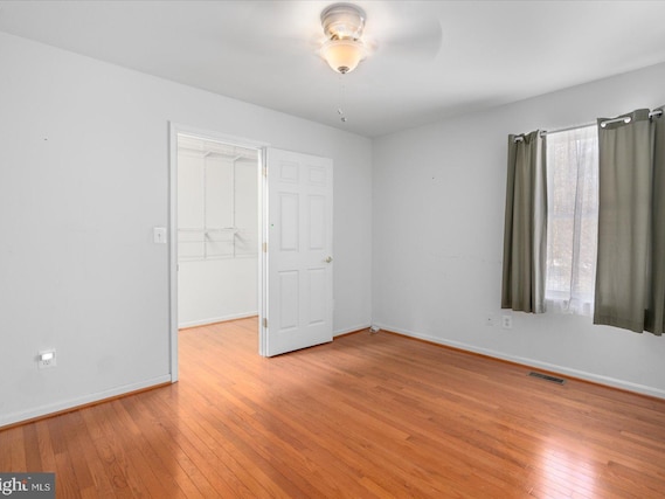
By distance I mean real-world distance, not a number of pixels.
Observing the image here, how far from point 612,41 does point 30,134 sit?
3.93 m

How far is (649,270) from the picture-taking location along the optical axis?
2.60m

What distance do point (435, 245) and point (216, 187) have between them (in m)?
3.25

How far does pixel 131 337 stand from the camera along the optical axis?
2971mm

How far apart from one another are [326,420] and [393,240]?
2.64 m

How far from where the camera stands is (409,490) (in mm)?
1782

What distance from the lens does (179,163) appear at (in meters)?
5.01

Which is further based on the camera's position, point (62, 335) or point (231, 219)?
point (231, 219)

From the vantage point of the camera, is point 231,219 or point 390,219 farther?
point 231,219

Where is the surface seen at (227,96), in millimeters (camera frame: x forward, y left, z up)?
(3443, 977, 1430)

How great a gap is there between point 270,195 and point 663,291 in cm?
338

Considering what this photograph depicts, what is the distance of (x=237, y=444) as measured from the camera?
2.21 meters

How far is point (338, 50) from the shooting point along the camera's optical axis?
2.23m

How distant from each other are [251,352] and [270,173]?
1917 mm

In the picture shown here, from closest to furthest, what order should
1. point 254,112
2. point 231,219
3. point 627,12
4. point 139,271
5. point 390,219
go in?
point 627,12, point 139,271, point 254,112, point 390,219, point 231,219

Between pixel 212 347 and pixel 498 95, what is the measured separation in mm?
3919

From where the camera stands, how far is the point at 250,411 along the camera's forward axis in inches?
103

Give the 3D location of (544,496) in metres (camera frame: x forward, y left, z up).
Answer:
(1.72, -1.03, -1.20)

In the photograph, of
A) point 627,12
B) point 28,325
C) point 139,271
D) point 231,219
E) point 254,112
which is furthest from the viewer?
point 231,219

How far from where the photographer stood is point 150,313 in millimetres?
3068

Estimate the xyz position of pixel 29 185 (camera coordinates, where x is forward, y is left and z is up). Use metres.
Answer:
(2.54, 2.03, 0.43)

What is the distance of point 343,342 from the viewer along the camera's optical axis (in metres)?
4.30
